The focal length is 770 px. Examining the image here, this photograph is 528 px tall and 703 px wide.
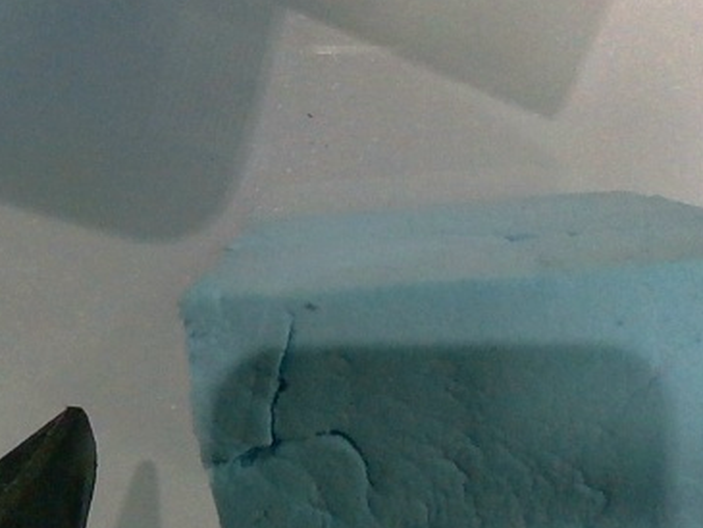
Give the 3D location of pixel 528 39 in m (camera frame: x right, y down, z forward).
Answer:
(0.029, -0.037, 0.128)

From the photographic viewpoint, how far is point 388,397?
69 mm

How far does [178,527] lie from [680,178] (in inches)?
4.25

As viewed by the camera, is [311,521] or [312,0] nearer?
[311,521]

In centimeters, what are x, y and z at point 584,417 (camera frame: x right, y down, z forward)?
(2.1, 1.4, 6.9)

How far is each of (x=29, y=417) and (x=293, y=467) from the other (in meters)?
0.084

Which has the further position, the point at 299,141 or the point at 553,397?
the point at 299,141

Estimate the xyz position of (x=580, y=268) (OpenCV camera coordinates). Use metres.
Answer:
(0.020, 0.000, 0.068)

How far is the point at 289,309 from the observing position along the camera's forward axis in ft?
0.223

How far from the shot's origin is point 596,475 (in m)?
0.070

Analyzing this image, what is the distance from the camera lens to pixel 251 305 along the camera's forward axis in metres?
0.068

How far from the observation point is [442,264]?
0.076m

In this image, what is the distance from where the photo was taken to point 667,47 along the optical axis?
130mm

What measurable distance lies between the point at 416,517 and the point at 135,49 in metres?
0.091

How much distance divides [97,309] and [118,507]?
0.037 m

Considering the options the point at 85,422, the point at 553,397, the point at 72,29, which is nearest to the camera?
the point at 553,397

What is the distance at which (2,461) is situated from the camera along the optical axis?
3.35 inches

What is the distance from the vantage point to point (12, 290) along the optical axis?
131mm

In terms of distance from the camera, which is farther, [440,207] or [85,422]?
[440,207]

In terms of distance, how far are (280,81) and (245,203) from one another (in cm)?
2.1

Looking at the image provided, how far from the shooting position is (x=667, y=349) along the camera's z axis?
6.9 centimetres

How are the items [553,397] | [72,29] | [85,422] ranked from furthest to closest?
1. [72,29]
2. [85,422]
3. [553,397]
